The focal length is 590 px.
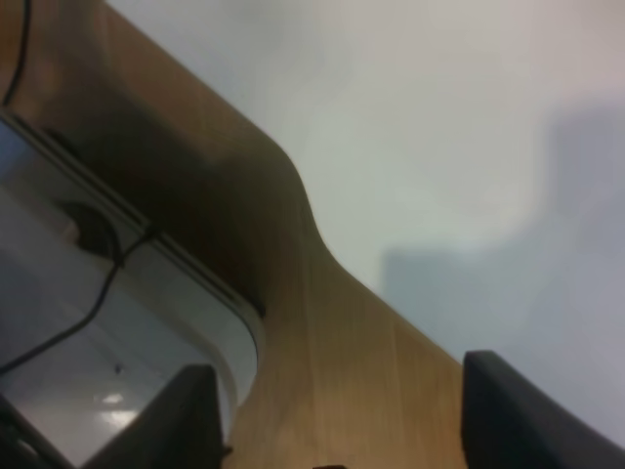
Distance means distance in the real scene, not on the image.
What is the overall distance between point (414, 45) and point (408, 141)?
0.149ft

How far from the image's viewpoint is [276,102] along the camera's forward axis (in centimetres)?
28.8

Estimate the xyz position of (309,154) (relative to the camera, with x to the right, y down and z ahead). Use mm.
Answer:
(-3, -39, 289)

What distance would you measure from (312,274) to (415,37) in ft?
0.408

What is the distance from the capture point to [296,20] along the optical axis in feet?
0.938

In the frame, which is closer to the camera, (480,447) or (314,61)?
(480,447)

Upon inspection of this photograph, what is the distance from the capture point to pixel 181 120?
29.0 cm

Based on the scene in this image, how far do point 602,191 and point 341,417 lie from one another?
0.169m

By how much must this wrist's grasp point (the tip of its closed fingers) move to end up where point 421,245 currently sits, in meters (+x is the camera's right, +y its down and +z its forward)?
(0.050, -0.025, 0.171)

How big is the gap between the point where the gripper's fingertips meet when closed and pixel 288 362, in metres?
0.181

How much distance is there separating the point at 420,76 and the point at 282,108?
0.223 ft

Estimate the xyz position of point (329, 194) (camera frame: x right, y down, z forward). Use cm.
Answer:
(0.7, -2.0, 29.0)

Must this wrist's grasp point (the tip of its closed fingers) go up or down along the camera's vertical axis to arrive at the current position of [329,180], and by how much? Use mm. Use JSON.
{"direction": "up", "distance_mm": 57}

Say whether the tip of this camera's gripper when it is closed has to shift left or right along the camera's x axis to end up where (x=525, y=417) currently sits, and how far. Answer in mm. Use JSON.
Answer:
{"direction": "right", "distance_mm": 29}

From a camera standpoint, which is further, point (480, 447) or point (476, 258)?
point (476, 258)

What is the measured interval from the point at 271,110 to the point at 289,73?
2.0 cm

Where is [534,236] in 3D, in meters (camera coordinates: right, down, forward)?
(0.107, 0.001, 0.291)

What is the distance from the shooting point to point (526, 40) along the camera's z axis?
0.287 meters

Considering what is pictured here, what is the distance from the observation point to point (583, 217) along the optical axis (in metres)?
0.291

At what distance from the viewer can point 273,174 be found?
11.45 inches

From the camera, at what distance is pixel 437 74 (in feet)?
0.943

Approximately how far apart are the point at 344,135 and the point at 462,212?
6.9 centimetres

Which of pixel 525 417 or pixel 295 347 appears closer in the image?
pixel 525 417

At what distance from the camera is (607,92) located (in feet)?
0.944

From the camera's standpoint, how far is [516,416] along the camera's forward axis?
9.0cm
